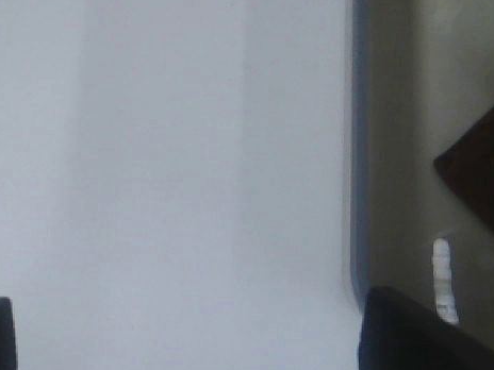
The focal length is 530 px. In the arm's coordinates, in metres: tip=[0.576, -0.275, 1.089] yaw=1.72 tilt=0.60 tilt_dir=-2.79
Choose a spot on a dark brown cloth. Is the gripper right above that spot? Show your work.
Dark brown cloth: pixel (487, 169)
Where the gripper would land: (226, 319)
Offset right in the picture ≈ 0.215 m
Offset up in the picture ≈ 0.121 m
Picture right, in the arm's axes = (cos(yaw), sin(yaw)) = (cos(1.72), sin(1.72)) = (-0.149, 0.989)
Picture up, in the arm's axes = (-sin(yaw), cos(yaw)) = (-0.989, -0.149)
Move = offset right × picture right + offset up × picture up = 0.215 × (-0.149, 0.989) + 0.121 × (-0.989, -0.149) = (-0.152, 0.195) m
Goal = tip + move = (0.576, -0.275) + (-0.152, 0.195) = (0.424, -0.080) m
Length of the move = √((-0.152)² + 0.195²) = 0.247 m
Lined up (within 0.02 m)? 0.247 ≥ 0.02, so no
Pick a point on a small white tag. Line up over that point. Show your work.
Small white tag: pixel (444, 275)
Where the gripper would land: (226, 319)
Offset right in the picture ≈ 0.175 m
Offset up in the picture ≈ 0.035 m
Picture right, in the arm's axes = (cos(yaw), sin(yaw)) = (cos(1.72), sin(1.72)) = (-0.149, 0.989)
Picture up, in the arm's axes = (-sin(yaw), cos(yaw)) = (-0.989, -0.149)
Move = offset right × picture right + offset up × picture up = 0.175 × (-0.149, 0.989) + 0.035 × (-0.989, -0.149) = (-0.061, 0.168) m
Goal = tip + move = (0.576, -0.275) + (-0.061, 0.168) = (0.515, -0.107) m
Length of the move = √((-0.061)² + 0.168²) = 0.179 m
Lined up already (within 0.02 m)? 0.179 ≥ 0.02, so no
